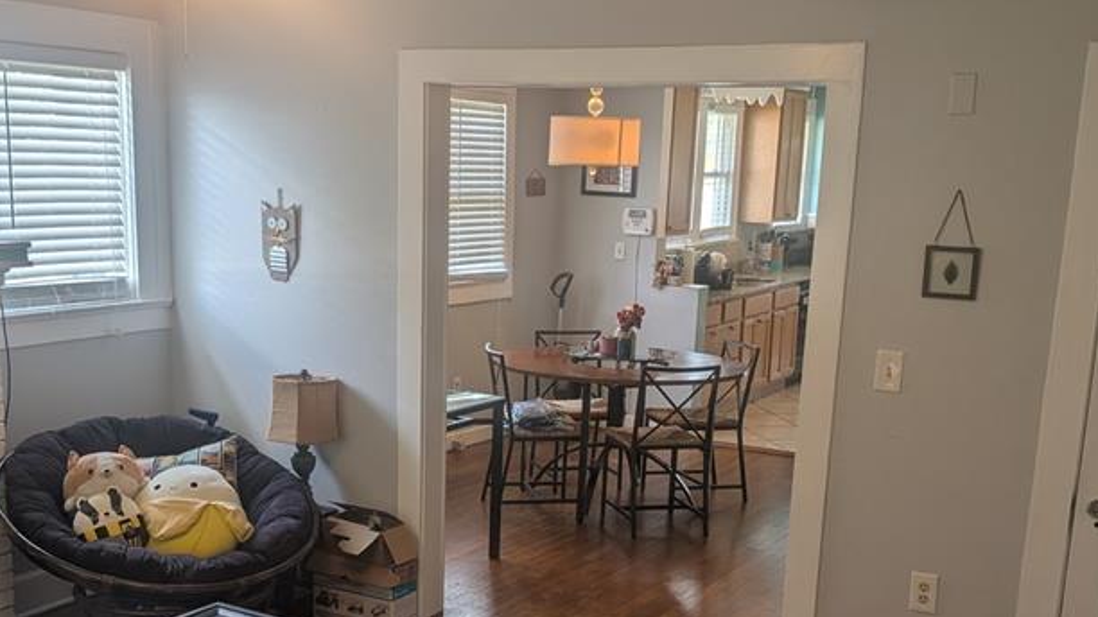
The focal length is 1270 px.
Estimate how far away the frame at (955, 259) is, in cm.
361.2
